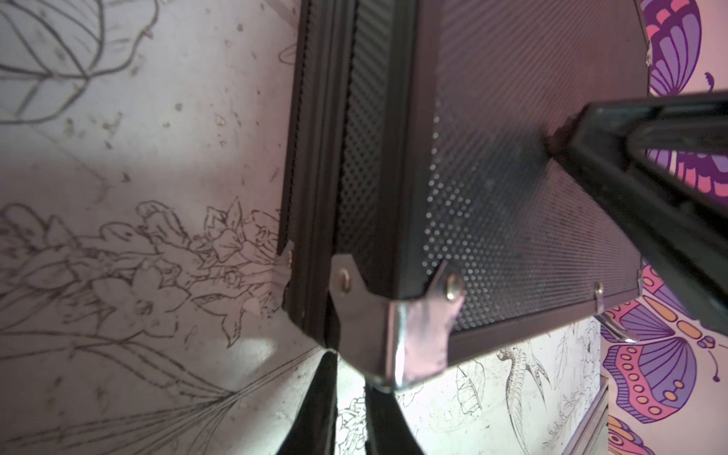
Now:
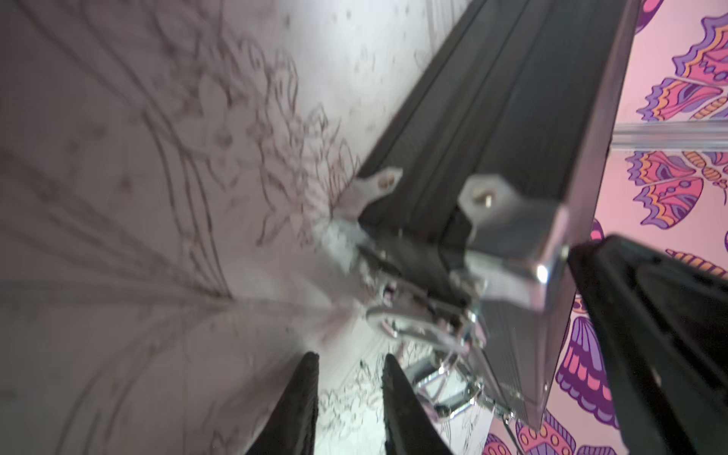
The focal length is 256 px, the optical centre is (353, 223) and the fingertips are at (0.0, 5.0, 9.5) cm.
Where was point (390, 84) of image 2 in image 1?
[270, 116]
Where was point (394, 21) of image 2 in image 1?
[230, 55]
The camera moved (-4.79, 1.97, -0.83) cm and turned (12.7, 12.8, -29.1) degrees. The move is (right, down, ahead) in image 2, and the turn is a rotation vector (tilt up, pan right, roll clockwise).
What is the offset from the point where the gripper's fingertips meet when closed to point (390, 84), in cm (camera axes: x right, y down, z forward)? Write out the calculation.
In image 1: (270, 116)
Lens distortion: small
Without the rotation = (270, 116) rotated by (-12.7, -12.8, 29.1) degrees = (264, 131)
Parallax in x = 264 - 390 = -126 px
Pixels from centre = 264 - 353 = -89 px
Depth = (focal length * move right - pixels from centre * move ahead) / parallax = (256 * (-4.79) - (-89) * (-0.83)) / (-126) = (-1226.24 - 73.87) / (-126) = -1300.11 / (-126) = 10.3 cm
Right of the camera ~ 1.5 cm
Down from the camera ~ -5.2 cm
Offset = (right, down, depth) - fingertips = (1.5, -5.2, 10.3) - (0.0, 5.0, 9.5) = (1.5, -10.2, 0.8) cm
Between the fingers? no
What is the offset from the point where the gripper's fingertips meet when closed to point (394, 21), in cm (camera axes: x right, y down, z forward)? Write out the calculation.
In image 1: (230, 55)
Lens distortion: small
Without the rotation = (230, 55) rotated by (-12.7, -12.8, 29.1) degrees = (261, 66)
Parallax in x = 261 - 394 = -133 px
Pixels from centre = 261 - 353 = -92 px
Depth = (focal length * move right - pixels from centre * move ahead) / parallax = (256 * (-4.79) - (-92) * (-0.83)) / (-133) = (-1226.24 - 76.36) / (-133) = -1302.6 / (-133) = 9.8 cm
Right of the camera ~ 1.6 cm
Down from the camera ~ -7.3 cm
Offset = (right, down, depth) - fingertips = (1.6, -7.3, 9.8) - (0.0, 5.0, 9.5) = (1.6, -12.3, 0.3) cm
Between the fingers? no
